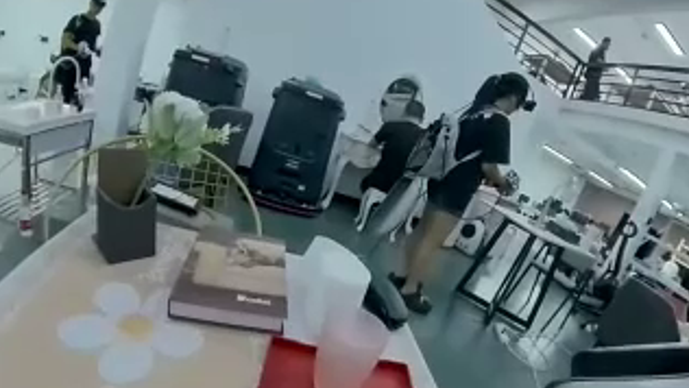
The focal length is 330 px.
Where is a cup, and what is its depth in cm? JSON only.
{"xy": [352, 345], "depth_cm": 35.4}
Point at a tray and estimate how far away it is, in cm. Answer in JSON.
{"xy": [284, 384], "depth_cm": 36.0}
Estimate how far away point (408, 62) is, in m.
3.158
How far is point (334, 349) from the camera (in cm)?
35.4
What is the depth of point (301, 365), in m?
0.400
